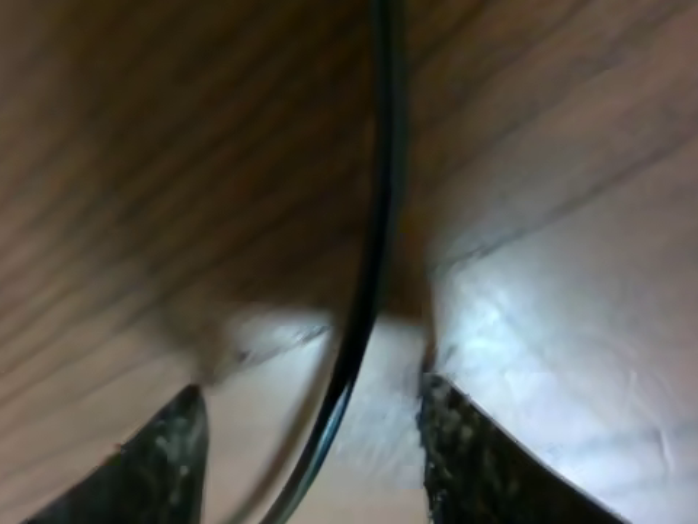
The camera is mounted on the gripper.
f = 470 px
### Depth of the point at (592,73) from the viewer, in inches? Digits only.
2.9

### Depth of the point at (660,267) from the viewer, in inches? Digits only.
3.5

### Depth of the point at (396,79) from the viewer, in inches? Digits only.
2.9

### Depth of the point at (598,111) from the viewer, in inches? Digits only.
3.0

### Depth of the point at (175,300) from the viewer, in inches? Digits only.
3.6

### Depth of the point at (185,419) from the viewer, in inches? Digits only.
3.1

